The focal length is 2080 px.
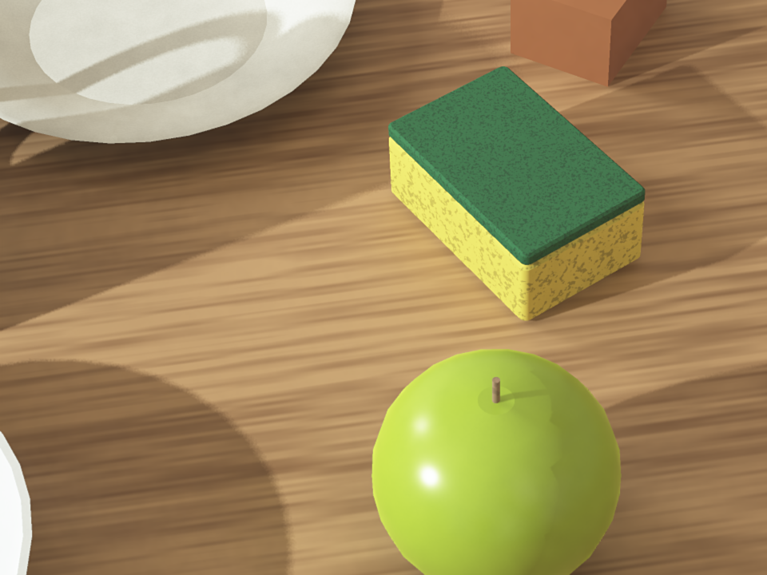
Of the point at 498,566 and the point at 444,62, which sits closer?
the point at 498,566

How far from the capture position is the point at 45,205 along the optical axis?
0.833 metres

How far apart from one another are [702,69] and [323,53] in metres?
0.159

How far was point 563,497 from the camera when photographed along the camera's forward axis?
65.3 centimetres

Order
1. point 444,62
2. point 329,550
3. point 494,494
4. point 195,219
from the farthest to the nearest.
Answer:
point 444,62
point 195,219
point 329,550
point 494,494

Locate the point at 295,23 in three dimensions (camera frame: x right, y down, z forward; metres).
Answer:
(-0.038, -0.112, 0.886)

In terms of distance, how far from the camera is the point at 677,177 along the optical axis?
0.830 meters

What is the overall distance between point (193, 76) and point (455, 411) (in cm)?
27.1

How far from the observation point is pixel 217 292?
79.8 cm

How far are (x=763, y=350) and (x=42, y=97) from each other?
313 millimetres

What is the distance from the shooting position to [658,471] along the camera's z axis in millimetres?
733

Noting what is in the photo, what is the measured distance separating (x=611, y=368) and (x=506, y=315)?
46mm

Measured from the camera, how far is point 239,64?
87.9 centimetres

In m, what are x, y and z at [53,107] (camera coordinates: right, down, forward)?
(-0.135, -0.074, 0.854)

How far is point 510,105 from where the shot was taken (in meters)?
0.806

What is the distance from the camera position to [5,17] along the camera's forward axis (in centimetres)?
89.8

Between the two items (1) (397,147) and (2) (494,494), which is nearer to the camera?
(2) (494,494)

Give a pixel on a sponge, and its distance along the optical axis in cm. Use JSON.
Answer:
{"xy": [516, 192], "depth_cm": 77.5}
